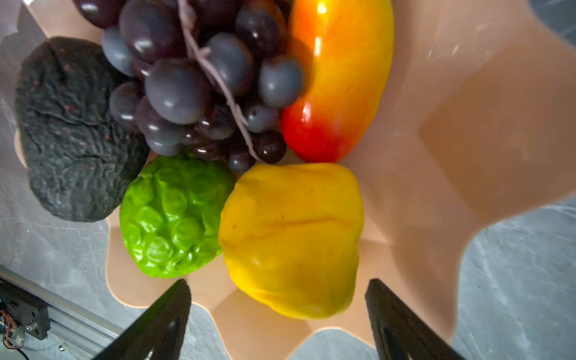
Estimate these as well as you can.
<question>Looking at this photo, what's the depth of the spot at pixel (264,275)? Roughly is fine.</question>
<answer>0.08 m</answer>
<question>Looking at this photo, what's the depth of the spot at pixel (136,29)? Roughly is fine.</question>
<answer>0.06 m</answer>
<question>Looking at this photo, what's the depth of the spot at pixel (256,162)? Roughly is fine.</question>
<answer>0.11 m</answer>
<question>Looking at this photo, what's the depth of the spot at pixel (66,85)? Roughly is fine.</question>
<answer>0.09 m</answer>
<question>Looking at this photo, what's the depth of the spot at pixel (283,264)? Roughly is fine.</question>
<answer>0.08 m</answer>
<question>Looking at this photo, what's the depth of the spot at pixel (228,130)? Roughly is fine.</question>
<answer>0.08 m</answer>
